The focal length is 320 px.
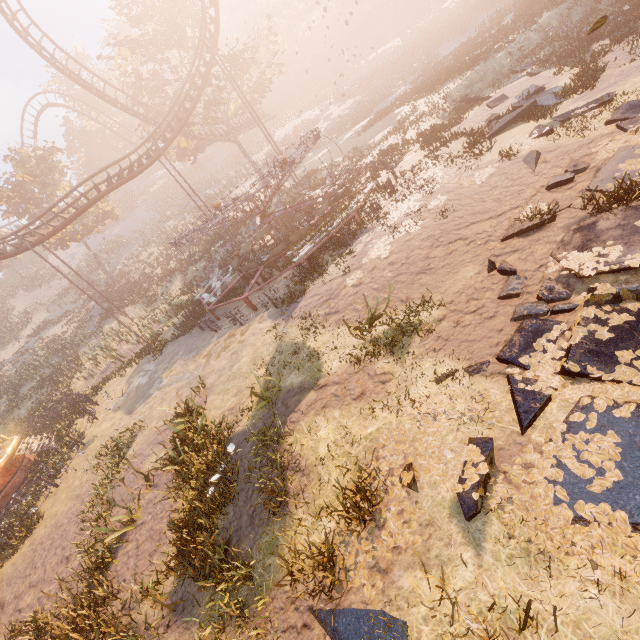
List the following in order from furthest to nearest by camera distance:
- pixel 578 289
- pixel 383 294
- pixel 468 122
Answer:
1. pixel 468 122
2. pixel 383 294
3. pixel 578 289

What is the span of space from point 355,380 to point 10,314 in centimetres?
6453

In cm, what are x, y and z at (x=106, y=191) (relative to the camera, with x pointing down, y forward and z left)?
(-856, 2131, 1422)

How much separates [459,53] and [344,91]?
92.5 ft

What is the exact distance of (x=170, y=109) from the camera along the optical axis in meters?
22.3

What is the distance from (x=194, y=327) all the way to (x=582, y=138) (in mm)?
18376

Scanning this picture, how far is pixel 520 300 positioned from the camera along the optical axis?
6.57 meters

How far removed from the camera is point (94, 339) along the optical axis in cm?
3041

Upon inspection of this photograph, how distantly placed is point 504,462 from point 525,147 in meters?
11.6

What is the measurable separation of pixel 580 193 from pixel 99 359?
3009 cm

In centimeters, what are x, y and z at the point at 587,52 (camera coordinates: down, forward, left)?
(-1220, 1459, -1220)

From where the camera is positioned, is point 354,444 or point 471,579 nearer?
point 471,579

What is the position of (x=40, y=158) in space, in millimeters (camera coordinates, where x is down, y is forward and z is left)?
(-17065, 33812, 29533)

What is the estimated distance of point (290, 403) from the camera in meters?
8.05

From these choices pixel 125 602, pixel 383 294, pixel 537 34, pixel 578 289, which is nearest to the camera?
pixel 578 289

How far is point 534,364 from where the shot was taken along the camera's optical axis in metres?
5.36

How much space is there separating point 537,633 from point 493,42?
32.7 m

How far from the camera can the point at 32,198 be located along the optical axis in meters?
34.2

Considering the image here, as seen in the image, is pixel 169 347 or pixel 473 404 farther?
pixel 169 347

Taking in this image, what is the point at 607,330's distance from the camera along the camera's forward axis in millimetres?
5004

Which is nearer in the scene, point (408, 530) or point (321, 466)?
point (408, 530)

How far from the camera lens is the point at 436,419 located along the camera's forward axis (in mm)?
5352

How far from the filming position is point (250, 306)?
14469 millimetres
